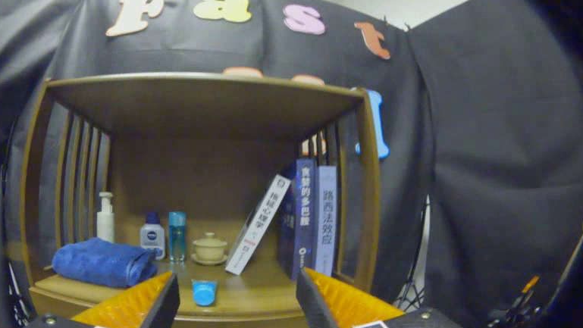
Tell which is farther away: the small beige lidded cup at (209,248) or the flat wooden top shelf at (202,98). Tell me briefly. The small beige lidded cup lies farther out.
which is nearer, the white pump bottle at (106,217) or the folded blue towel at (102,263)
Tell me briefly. The folded blue towel is nearer the lens.
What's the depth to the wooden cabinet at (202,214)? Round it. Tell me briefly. Its depth is about 24 inches.
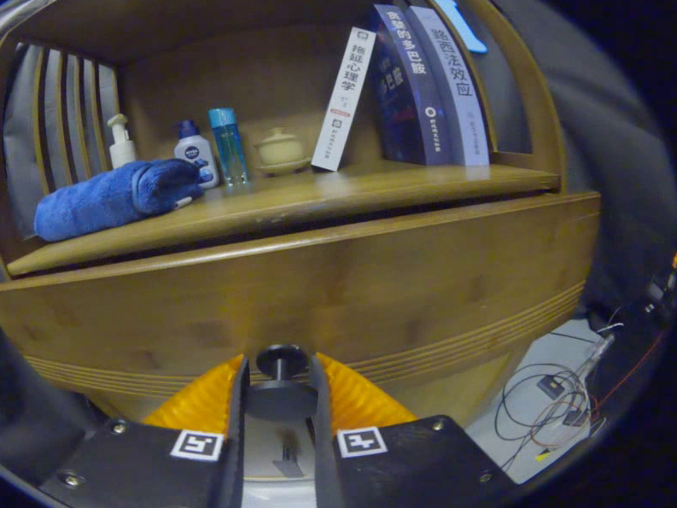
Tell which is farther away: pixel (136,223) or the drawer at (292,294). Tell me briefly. Pixel (136,223) lies farther out.
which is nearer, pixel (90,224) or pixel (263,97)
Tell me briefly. Pixel (90,224) is nearer the lens.
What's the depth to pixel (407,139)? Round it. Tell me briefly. Its depth is about 13 inches.
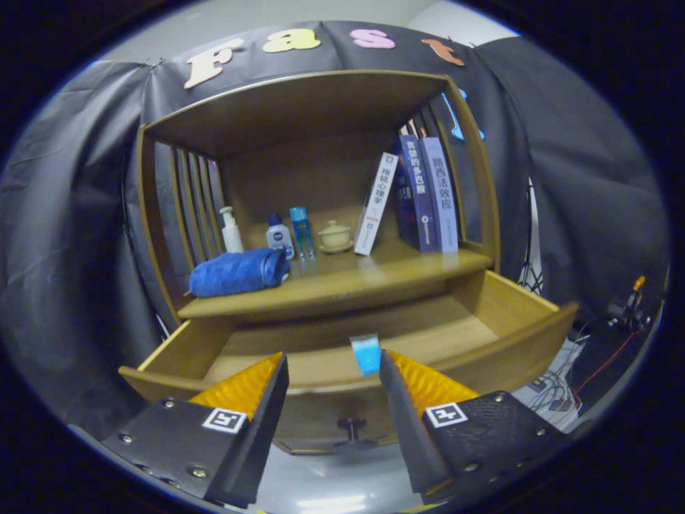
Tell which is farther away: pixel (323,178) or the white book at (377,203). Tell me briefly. Pixel (323,178) lies farther out.
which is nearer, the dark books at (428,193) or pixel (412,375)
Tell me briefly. Pixel (412,375) is nearer the lens.
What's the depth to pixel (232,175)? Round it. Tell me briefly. Its depth is about 23 inches.
